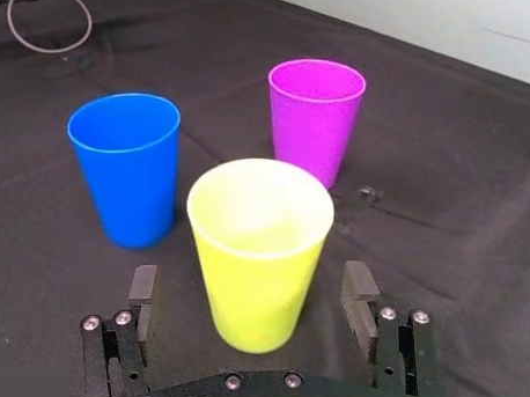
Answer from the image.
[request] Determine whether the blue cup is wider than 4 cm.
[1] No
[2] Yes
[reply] 2
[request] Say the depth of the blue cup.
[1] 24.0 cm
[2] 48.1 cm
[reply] 1
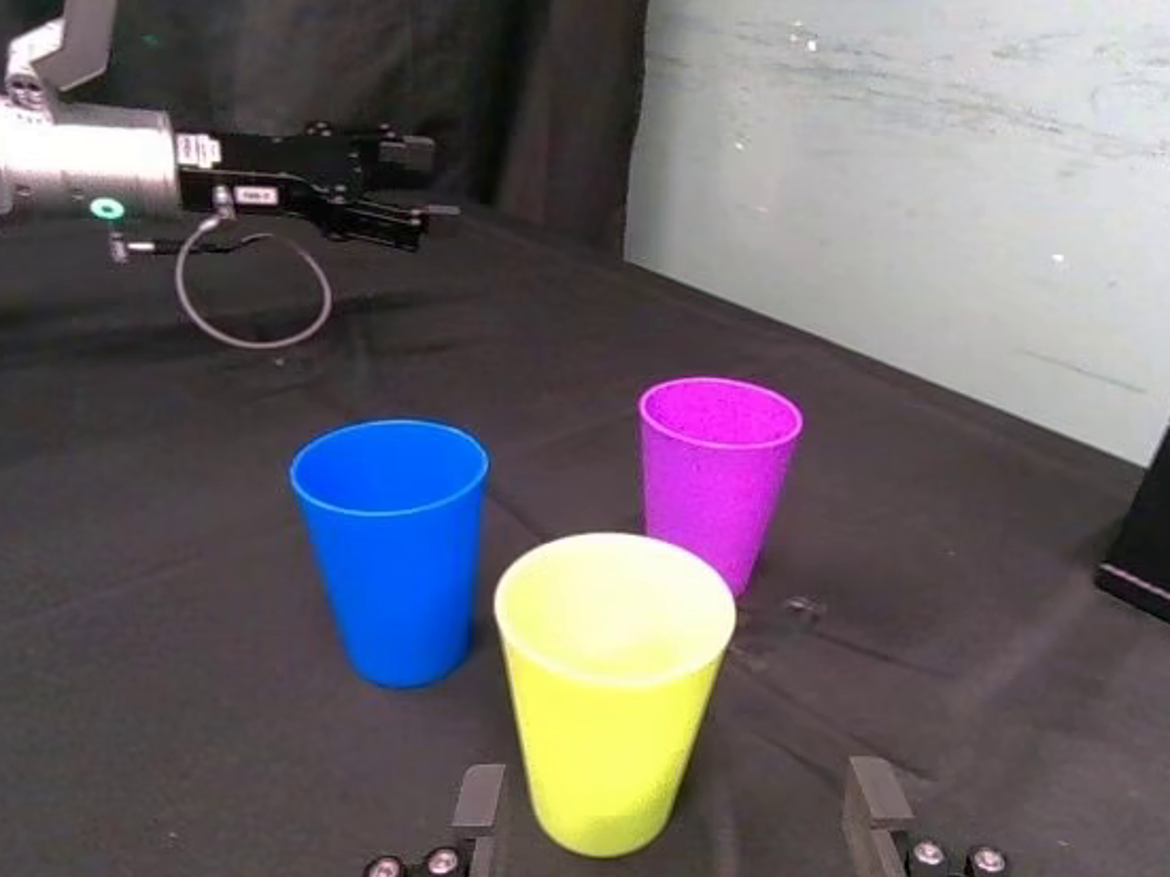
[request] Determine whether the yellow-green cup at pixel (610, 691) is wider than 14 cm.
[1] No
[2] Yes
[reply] 1
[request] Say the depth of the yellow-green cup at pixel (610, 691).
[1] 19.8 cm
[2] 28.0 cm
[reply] 1
